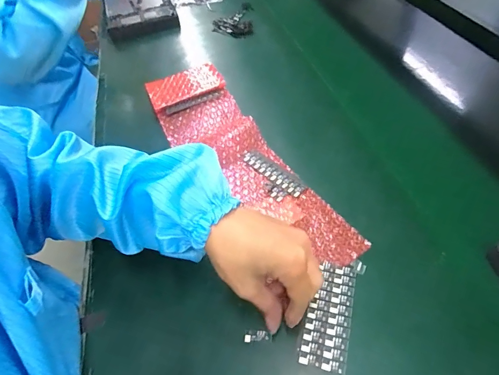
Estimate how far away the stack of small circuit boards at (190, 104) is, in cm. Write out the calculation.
Opposite edges: (164, 112), (222, 91)
True size ≈ 9.8 cm
Apparent size = √((222 − 164)² + (112 − 91)²) = 62 px
Focal length ≈ 340 px
Depth = focal length × true size ÷ apparent size = 340 × 9.8 ÷ 62 = 53.7 cm
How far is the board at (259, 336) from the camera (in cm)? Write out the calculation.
Opposite edges: (243, 339), (271, 334)
True size ≈ 2.6 cm
Apparent size = √((271 − 243)² + (339 − 334)²) = 28 px
Depth = focal length × true size ÷ apparent size = 340 × 2.6 ÷ 28 = 31.6 cm
